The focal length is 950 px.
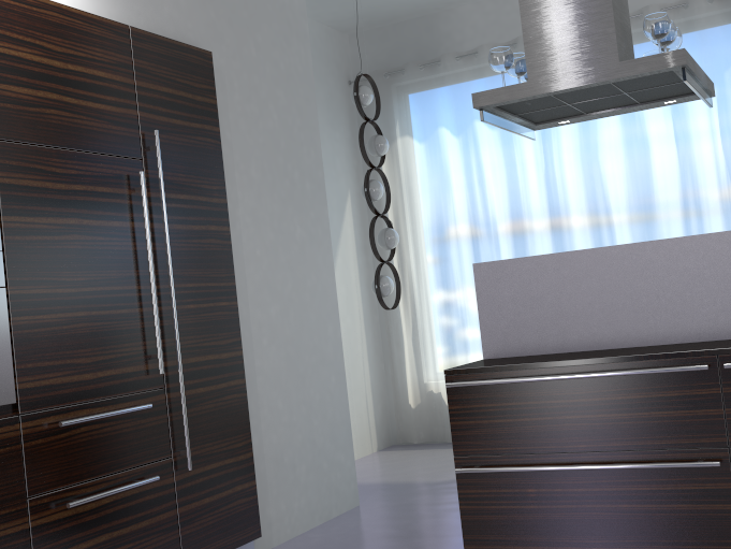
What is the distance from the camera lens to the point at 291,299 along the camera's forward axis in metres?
5.25

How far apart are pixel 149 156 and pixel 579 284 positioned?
78.1 inches

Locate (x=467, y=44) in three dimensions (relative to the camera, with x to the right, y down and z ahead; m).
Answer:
(0.82, -1.85, 7.63)

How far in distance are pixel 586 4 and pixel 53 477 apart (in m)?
2.97

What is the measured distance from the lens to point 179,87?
4.49 metres

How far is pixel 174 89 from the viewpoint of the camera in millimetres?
4449

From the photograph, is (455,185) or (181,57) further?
(455,185)

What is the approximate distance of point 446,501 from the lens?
5480 millimetres

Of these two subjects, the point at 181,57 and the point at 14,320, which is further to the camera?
the point at 181,57

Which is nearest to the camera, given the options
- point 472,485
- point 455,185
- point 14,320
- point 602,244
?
point 14,320

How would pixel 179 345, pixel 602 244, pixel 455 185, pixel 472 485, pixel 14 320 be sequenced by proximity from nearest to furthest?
pixel 14 320 < pixel 472 485 < pixel 179 345 < pixel 602 244 < pixel 455 185

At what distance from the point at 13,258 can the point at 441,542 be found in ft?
7.76

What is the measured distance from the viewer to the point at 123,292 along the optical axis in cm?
400

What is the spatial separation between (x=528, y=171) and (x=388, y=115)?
131 cm

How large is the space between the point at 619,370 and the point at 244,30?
2.78m

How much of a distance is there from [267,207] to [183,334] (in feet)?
3.58

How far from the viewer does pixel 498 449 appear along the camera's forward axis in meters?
3.88

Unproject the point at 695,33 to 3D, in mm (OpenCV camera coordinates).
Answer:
(2348, -1713, 6714)

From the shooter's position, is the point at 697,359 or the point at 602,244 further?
the point at 602,244

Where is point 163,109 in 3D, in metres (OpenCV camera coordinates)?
(-0.92, -0.75, 4.36)

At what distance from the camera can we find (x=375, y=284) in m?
6.65

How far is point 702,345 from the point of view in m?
3.73

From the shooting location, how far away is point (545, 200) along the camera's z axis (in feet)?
23.8
